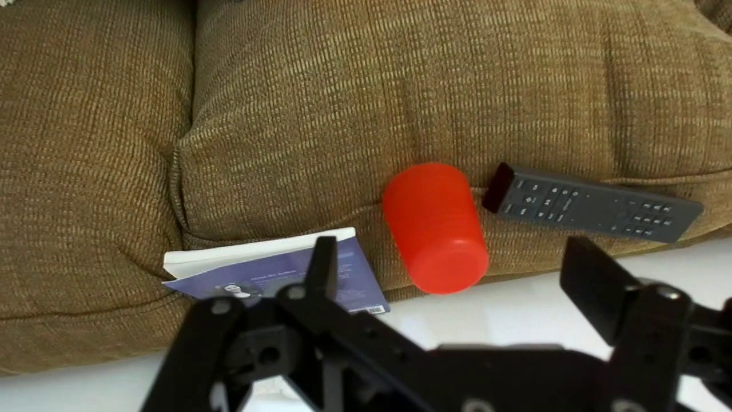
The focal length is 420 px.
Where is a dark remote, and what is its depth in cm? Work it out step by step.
Pixel: (595, 202)
Edge pixels: (488, 187), (688, 227)
Span in pixels = sqrt((688 - 488)**2 + (227 - 187)**2) = 204 px
Real span ~ 18.0 cm
Depth = focal length * real span / span in pixels = 420 * 18.0 / 204 = 37.1 cm
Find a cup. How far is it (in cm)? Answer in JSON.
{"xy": [432, 220], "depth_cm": 29.6}
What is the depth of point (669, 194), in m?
0.367
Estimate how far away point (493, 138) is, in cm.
34.3
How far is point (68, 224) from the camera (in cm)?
33.2
